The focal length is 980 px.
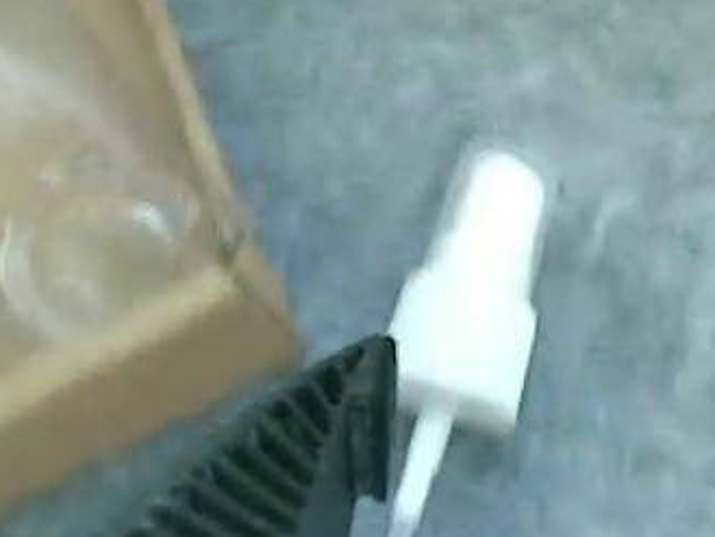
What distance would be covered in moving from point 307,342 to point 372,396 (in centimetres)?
5.7

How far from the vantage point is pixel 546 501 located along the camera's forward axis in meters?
0.157

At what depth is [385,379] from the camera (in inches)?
4.73

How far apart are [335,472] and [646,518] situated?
0.066m

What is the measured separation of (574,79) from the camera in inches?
7.04

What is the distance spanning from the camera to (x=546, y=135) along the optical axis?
0.176 metres

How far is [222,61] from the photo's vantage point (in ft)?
0.639

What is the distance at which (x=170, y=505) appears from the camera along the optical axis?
100 mm

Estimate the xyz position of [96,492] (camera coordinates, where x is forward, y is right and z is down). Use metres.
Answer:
(0.169, -0.042, 0.036)

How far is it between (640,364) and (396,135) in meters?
0.061

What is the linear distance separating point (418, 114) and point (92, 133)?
0.062 metres

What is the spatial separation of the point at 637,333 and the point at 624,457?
20 millimetres

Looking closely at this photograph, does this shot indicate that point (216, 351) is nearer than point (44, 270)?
Yes

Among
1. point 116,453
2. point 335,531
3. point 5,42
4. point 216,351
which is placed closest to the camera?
point 335,531

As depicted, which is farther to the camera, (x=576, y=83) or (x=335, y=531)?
(x=576, y=83)

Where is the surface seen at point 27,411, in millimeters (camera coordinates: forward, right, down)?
(138, -43, 18)

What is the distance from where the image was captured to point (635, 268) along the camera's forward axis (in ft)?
0.543

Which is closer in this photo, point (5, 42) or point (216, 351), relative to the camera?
point (216, 351)

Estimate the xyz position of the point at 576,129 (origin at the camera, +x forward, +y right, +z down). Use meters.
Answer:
(0.175, 0.040, -0.025)

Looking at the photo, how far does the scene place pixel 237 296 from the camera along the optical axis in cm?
13.4

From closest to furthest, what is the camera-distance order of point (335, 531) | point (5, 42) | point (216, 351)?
point (335, 531), point (216, 351), point (5, 42)

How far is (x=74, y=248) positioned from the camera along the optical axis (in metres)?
0.185

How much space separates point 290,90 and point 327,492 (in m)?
0.101
